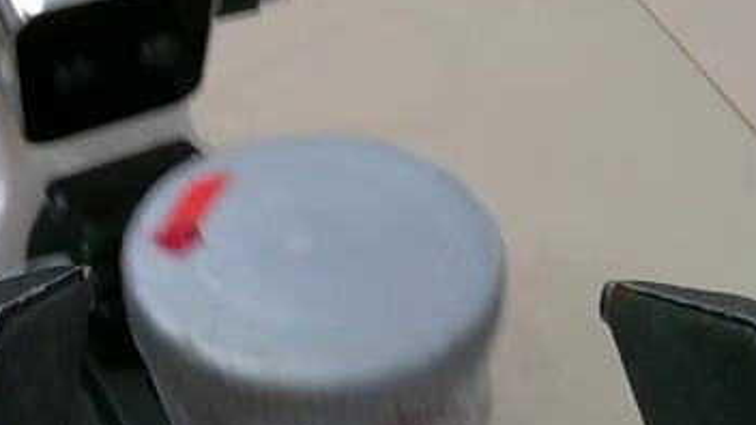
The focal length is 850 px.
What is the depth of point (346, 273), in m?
0.107
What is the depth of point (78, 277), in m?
0.097
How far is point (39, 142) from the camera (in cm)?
17.1
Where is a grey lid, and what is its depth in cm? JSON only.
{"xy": [333, 295], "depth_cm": 10.4}
